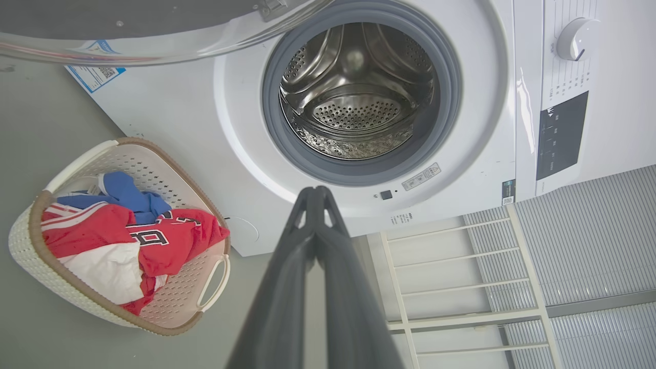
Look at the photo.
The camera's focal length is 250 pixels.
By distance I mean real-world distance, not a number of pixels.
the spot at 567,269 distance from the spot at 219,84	2.464 m
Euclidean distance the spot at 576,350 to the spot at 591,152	2.107 m
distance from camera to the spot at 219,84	0.437 m
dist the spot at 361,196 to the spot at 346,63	0.434 m
